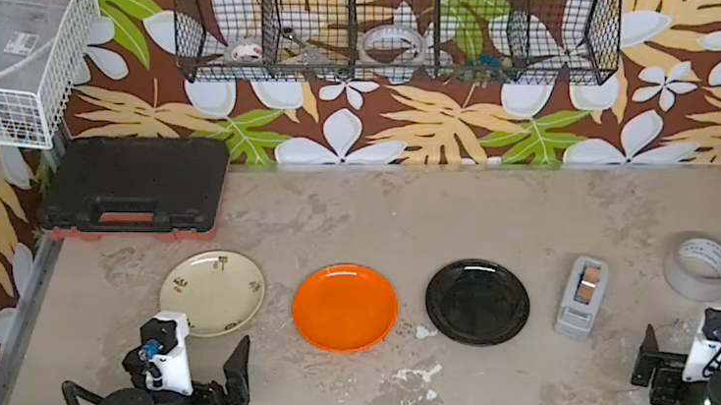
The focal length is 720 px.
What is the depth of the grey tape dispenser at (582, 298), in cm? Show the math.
True size ≈ 12.8 cm
Endpoints: (568, 339), (596, 256)
Size in pixels = √((596 − 568)² + (339 − 256)²) = 88 px
Distance = focal length × true size / size in pixels = 720 × 12.8 / 88 = 104.7 cm
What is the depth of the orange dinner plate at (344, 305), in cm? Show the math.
True size ≈ 16.4 cm
Endpoints: (288, 305), (400, 305)
Size in pixels = 400 − 288 = 112 px
Distance = focal length × true size / size in pixels = 720 × 16.4 / 112 = 105.4 cm
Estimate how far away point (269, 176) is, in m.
1.229
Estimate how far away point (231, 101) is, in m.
1.164
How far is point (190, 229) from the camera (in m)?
1.107
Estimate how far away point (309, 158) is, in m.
1.262
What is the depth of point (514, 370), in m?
0.982
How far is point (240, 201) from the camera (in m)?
1.192
